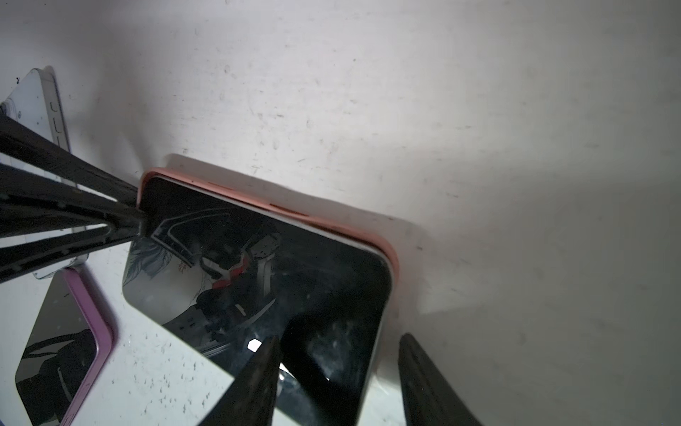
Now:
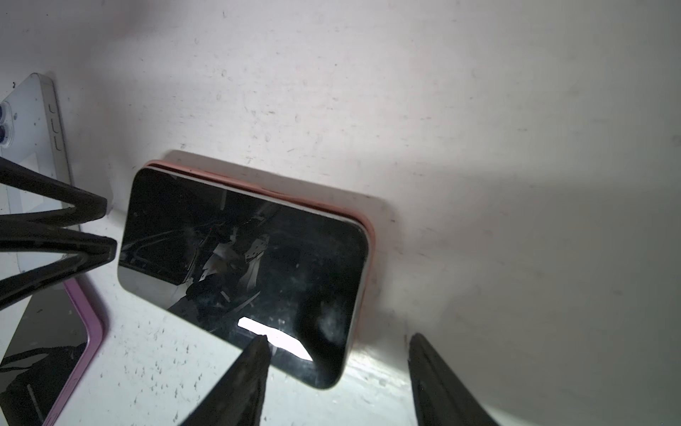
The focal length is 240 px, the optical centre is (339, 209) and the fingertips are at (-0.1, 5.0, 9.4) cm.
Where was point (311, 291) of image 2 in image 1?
[324, 327]
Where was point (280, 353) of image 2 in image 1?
[286, 395]
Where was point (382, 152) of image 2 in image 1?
[409, 167]
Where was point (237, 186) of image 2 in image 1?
[242, 201]
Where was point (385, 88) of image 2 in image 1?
[413, 89]
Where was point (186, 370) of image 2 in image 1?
[194, 387]
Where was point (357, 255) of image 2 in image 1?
[378, 289]
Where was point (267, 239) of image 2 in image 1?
[276, 262]
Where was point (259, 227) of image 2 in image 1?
[267, 246]
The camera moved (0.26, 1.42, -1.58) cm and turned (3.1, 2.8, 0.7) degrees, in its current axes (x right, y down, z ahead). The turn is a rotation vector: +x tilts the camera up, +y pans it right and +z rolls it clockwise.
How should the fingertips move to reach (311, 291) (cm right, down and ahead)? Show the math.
Match in image 1: (324, 327)
Lens distortion: small
With the camera's turn undone = (324, 327) rotated by (-3.1, -2.8, -0.7) degrees = (313, 344)
Parallax in y = 344 - 291 = 53 px
Pixels from centre = 344 - 209 = 135 px
Depth = (focal length · move down - pixels from centre · move ahead) / parallax = (240 · 1.42 - 135 · (-1.58)) / 53 = (340.8 - (-213.3)) / 53 = 554.1 / 53 = 10.5 cm
Right of the camera ≈ -1.2 cm
Down from the camera ≈ 3.4 cm
From the fingertips = (right, down, depth) - fingertips = (-1.2, 3.4, 10.5) - (-0.1, 5.0, 9.4) = (-1.1, -1.6, 1.1) cm
Would closing now pinch that exact spot? no
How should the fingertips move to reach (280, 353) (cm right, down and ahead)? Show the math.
Match in image 1: (286, 395)
Lens distortion: small
With the camera's turn undone = (286, 395) rotated by (-3.1, -2.8, -0.7) degrees = (273, 420)
Parallax in y = 420 - 353 = 67 px
Pixels from centre = 420 - 209 = 211 px
Depth = (focal length · move down - pixels from centre · move ahead) / parallax = (240 · 1.42 - 211 · (-1.58)) / 67 = (340.8 - (-333.38)) / 67 = 674.18 / 67 = 10.1 cm
Right of the camera ≈ -2.5 cm
Down from the camera ≈ 5.7 cm
From the fingertips = (right, down, depth) - fingertips = (-2.5, 5.7, 10.1) - (-0.1, 5.0, 9.4) = (-2.4, 0.7, 0.7) cm
Would closing now pinch that exact spot? maybe
